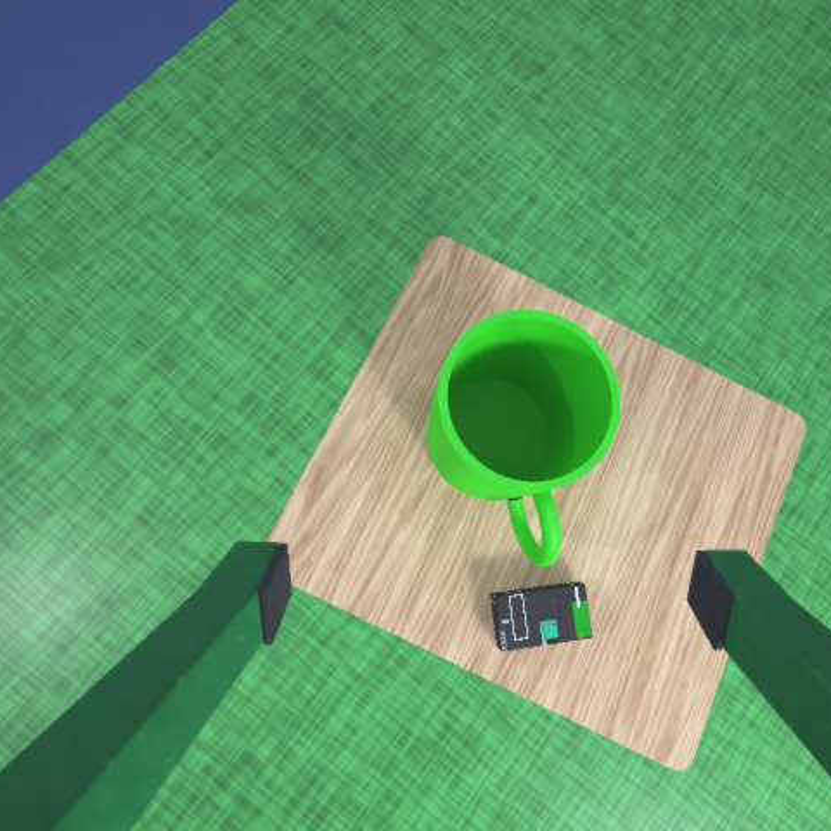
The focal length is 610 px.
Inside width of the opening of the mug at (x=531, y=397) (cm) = 8
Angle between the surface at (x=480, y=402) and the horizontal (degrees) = 0
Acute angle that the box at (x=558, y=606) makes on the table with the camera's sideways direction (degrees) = 6
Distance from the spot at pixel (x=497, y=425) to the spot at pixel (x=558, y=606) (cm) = 12
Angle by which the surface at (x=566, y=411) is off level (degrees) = 89
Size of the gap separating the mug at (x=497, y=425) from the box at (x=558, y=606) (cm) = 3
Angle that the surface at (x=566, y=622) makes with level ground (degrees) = 0
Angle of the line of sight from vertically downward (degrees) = 11
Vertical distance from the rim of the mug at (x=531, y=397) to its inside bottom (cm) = 12
